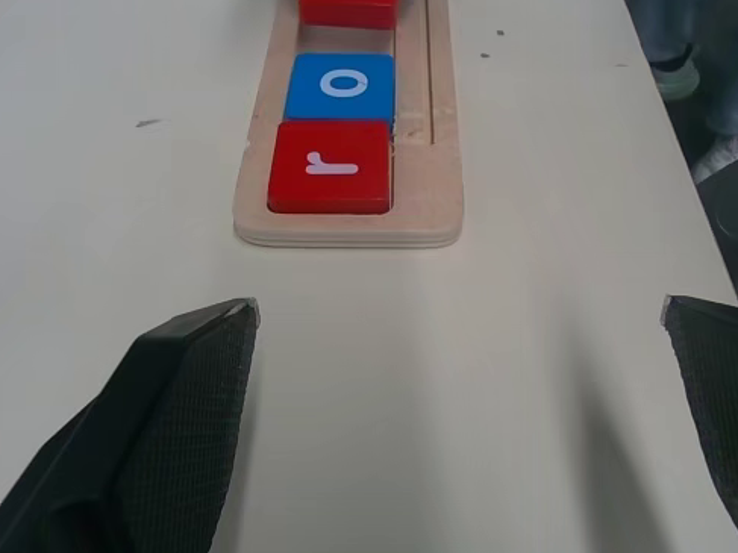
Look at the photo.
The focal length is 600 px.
From the camera, the wooden tray located at 435,126 is more distant than the spot at pixel 402,541 by 7 cm.
Between the spot at pixel 311,50 and the spot at pixel 520,373, the one more in the foreground is the spot at pixel 520,373.
The spot at pixel 244,168 sits 19 cm from the camera.
Along the camera's viewing axis, the spot at pixel 708,376 is 9 cm out.
Relative to the camera, the spot at pixel 408,520 sits at a depth of 13 cm.
In camera coordinates, the spot at pixel 719,471 has a depth of 8 cm.
